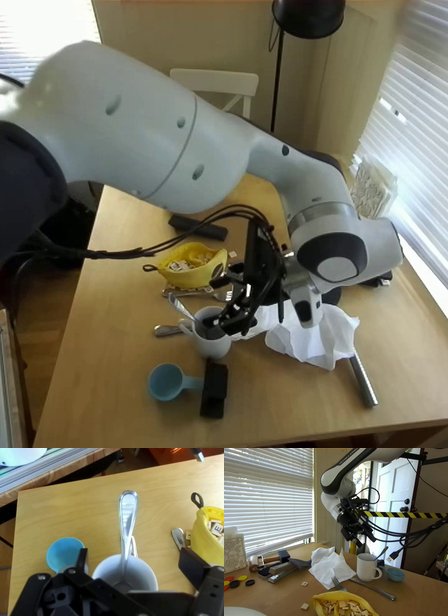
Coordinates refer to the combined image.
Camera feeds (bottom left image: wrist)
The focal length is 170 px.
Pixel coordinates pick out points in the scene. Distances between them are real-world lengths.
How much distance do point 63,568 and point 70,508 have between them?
0.166 m

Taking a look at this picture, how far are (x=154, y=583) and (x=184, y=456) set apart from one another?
1280mm

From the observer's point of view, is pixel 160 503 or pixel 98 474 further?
pixel 98 474

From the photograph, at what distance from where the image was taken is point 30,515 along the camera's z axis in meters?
0.397

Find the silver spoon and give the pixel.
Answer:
(125,538)

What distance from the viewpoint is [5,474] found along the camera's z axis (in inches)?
16.49

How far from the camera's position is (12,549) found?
1.174 meters

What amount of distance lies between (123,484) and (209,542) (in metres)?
0.255

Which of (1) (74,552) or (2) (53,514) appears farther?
(2) (53,514)

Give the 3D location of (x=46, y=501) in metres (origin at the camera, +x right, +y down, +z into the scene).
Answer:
(-0.166, -0.078, 0.425)

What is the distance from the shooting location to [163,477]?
1.568 ft

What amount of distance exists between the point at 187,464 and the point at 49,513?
410 mm

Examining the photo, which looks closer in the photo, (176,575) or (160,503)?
(176,575)

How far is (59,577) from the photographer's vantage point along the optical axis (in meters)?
0.113

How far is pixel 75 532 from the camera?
36.9cm

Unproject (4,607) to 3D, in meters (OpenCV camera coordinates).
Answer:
(-0.630, 0.441, 0.966)

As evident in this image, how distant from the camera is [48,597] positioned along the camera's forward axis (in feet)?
0.319

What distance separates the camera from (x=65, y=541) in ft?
1.059
